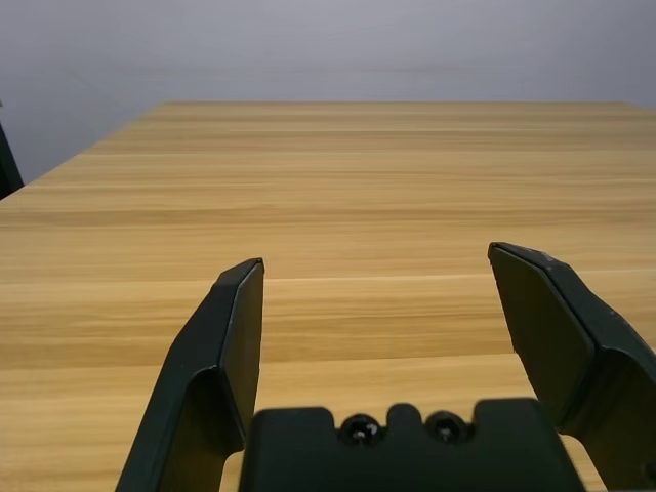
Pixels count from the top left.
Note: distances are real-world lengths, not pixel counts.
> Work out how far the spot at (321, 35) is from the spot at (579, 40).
approximately 0.417 m
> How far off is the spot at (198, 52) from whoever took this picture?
approximately 0.636 m
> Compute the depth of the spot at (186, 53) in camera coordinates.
approximately 0.635 m
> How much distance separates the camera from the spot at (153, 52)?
approximately 0.632 m
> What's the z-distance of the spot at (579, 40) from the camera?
approximately 0.650 m
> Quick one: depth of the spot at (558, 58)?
approximately 0.658 m
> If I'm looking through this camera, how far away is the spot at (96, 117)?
approximately 0.672 m
